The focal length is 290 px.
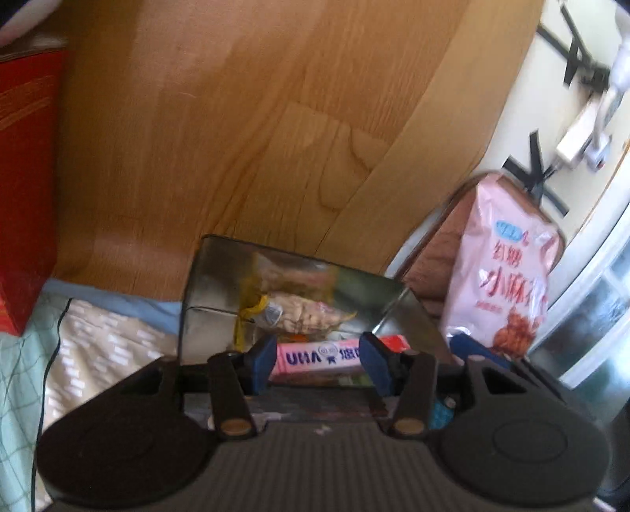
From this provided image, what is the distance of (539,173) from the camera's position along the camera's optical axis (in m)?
0.289

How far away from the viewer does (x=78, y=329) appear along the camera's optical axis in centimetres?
16.1

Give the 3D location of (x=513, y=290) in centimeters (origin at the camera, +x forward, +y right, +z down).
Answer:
(26.4, 20.3, 2.2)

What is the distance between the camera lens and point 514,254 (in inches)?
10.20

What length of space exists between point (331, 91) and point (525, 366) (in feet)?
0.806

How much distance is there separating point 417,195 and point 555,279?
0.447m

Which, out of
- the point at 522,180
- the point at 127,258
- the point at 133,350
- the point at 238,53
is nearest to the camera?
the point at 238,53

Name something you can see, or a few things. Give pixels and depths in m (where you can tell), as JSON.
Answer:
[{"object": "red gift bag", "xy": [28, 189]}, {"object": "long pink UHA candy box", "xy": [319, 357]}, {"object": "open black storage box", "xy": [205, 276]}, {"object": "wooden headboard", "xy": [256, 138], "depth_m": 0.195}]

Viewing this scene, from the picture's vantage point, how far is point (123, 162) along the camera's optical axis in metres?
0.176

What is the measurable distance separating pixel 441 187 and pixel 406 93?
10.1 cm

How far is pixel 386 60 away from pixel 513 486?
0.752 ft

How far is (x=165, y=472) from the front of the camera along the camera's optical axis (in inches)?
1.62

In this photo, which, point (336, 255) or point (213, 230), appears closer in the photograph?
point (213, 230)

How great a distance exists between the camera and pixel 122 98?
0.144m

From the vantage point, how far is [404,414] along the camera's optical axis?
0.063 meters

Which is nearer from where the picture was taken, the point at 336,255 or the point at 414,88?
the point at 414,88

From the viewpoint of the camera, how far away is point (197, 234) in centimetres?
24.2

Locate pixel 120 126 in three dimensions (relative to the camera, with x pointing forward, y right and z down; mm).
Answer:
(157, -147, -105)
